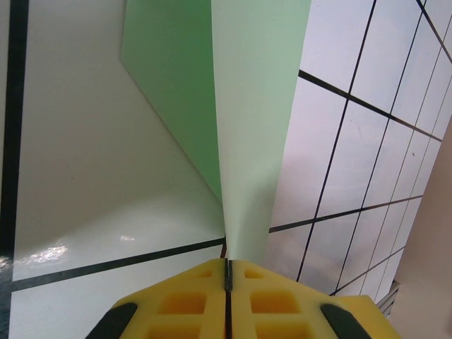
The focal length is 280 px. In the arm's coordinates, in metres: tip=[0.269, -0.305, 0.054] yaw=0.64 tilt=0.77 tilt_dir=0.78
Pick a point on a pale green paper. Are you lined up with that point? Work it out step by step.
Pale green paper: at (258, 34)
Where the gripper would land if lowered vertically: (159, 222)
Gap right in the picture ≈ 0.059 m
Gap up in the picture ≈ 0.078 m
Picture right, in the arm's axes = (cos(yaw), sin(yaw)) = (cos(0.64), sin(0.64)) = (0.802, 0.597)
Picture up, in the arm's axes = (-sin(yaw), cos(yaw)) = (-0.597, 0.802)
Move = gap right × picture right + gap up × picture up = 0.059 × (0.802, 0.597) + 0.078 × (-0.597, 0.802) = (0.001, 0.098) m
New position = tip + move = (0.269, -0.305) + (0.001, 0.098) = (0.270, -0.207) m
Length of the move = √(0.001² + 0.098²) = 0.098 m
Lined up (within 0.02 m)? 0.098 ≥ 0.02, so no
